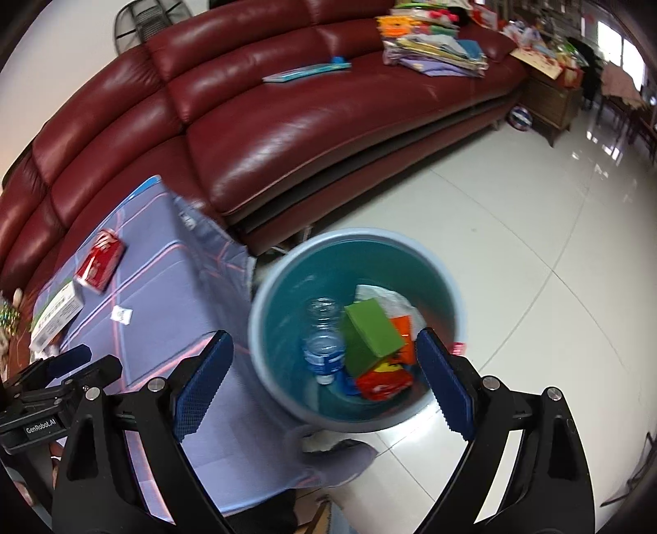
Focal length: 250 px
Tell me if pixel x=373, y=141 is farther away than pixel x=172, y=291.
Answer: Yes.
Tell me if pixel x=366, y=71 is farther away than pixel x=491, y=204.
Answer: No.
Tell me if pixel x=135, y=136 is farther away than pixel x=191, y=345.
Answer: Yes.
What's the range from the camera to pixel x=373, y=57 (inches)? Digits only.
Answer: 31.7
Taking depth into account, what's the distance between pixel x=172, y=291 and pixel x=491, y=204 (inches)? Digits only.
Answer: 40.5
